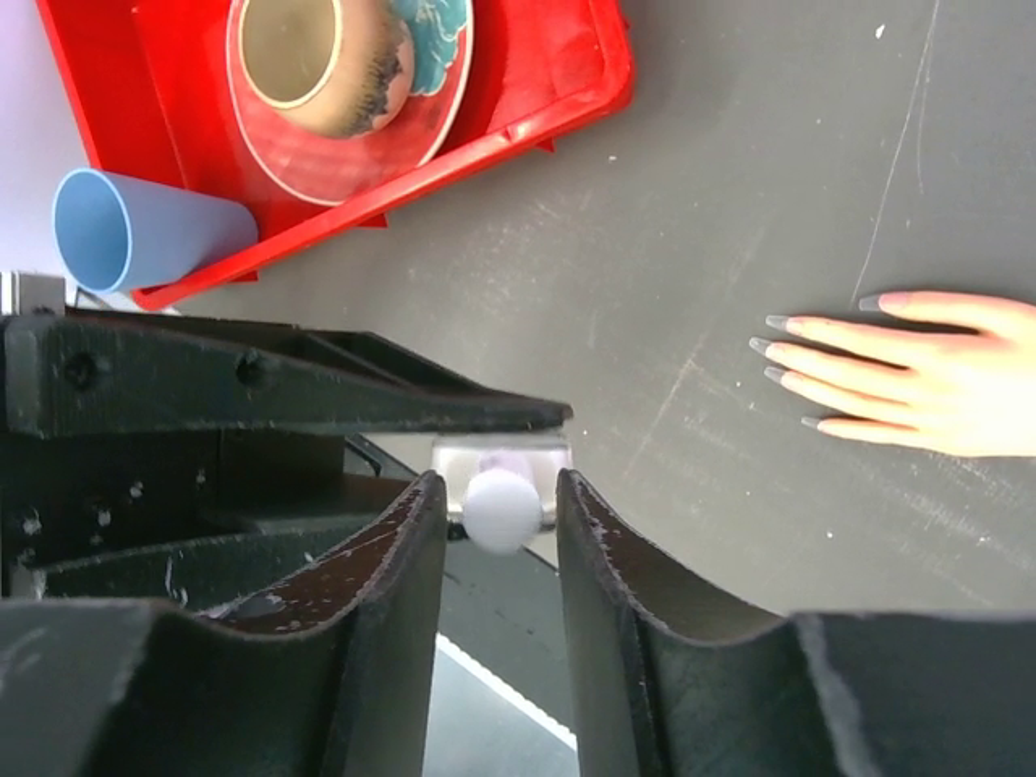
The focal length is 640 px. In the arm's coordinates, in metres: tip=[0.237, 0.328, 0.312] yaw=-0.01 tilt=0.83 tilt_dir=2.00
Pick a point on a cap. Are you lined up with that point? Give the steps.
Cap: pixel (501, 509)
Spot straight below the gripper: (502, 479)
Gap right in the image ≈ 0.001 m
Gap up in the image ≈ -0.005 m
Image right, in the arm's axes = (cos(yaw), sin(yaw)) = (cos(-0.01), sin(-0.01)) = (1.000, -0.010)
Image up, in the arm's axes = (-sin(yaw), cos(yaw)) = (0.010, 1.000)
Move = gap right × image right + gap up × image up = 0.001 × (1.000, -0.010) + (-0.005) × (0.010, 1.000) = (0.001, -0.005) m
Goal = tip + move = (0.237, 0.328) + (0.001, -0.005) = (0.238, 0.323) m
Distance to move = √(0.001² + (-0.005)²) = 0.005 m
Lined up (within 0.02 m)? 0.005 < 0.02, so yes
